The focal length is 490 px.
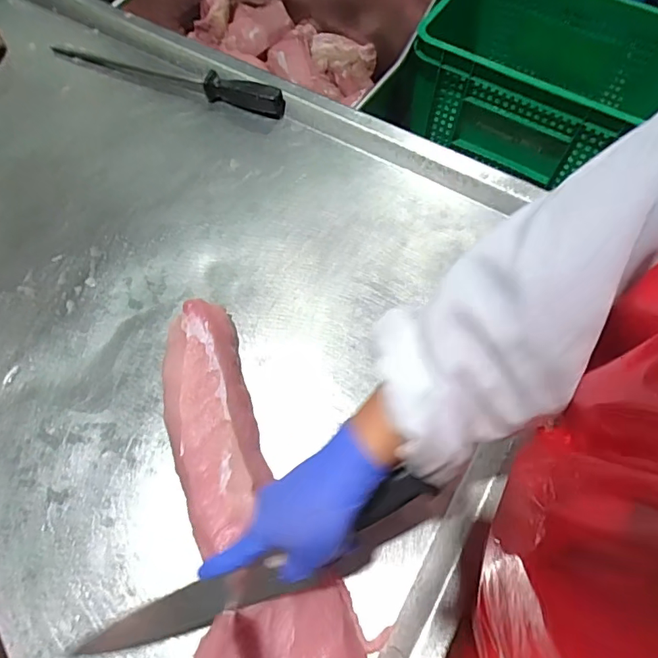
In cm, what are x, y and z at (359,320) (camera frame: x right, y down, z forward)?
(3.8, -1.0, 60.8)

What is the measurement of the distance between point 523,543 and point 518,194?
1.600ft

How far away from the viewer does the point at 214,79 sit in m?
0.74

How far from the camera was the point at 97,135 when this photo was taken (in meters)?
0.74

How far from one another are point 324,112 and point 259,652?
67.7 centimetres

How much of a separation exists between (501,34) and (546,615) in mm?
1296

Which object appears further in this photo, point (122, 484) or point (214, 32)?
point (214, 32)

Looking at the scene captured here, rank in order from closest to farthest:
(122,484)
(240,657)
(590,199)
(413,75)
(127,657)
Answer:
(590,199), (240,657), (127,657), (122,484), (413,75)

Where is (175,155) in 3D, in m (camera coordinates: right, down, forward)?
(-0.225, -0.254, 0.721)

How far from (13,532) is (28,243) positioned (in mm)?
368

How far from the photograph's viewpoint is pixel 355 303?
0.62 m

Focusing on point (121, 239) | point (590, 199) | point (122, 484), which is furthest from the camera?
point (121, 239)

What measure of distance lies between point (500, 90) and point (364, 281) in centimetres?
61.4

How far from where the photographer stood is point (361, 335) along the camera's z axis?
0.60 meters

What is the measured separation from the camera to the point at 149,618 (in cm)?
43.2

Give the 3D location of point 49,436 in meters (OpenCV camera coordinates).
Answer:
(-0.315, 0.121, 0.554)

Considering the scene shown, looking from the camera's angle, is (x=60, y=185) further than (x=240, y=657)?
Yes

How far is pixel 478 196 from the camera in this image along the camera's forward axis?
674mm

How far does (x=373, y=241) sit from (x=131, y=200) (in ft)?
1.12

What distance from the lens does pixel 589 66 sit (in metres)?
1.23

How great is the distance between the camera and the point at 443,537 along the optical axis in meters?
0.49

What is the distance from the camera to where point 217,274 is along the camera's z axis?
0.64m

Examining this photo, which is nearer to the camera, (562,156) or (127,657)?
(127,657)
